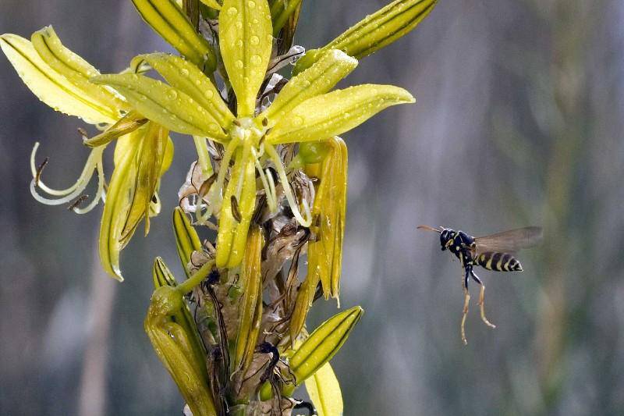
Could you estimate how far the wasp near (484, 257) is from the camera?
Approx. 0.195 m.

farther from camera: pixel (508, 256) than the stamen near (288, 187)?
Yes.

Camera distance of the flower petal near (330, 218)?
Approx. 0.167 m.

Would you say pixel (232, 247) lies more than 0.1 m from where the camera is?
Yes.

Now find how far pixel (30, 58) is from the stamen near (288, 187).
Approx. 0.048 m.

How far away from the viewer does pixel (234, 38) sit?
Approx. 0.159 m.

